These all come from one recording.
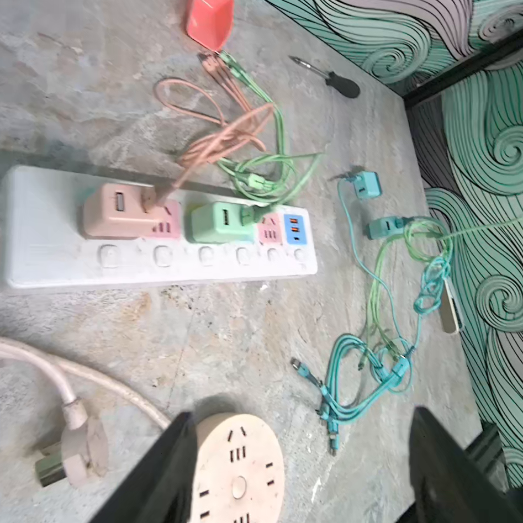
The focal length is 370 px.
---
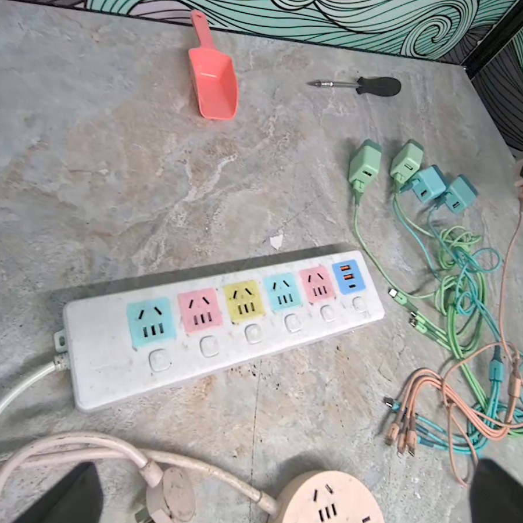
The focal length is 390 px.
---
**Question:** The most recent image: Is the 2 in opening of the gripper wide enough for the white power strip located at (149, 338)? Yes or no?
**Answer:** No

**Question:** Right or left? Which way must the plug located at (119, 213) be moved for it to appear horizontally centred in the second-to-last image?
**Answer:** right

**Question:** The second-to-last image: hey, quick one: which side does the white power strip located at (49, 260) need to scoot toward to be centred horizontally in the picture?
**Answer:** right

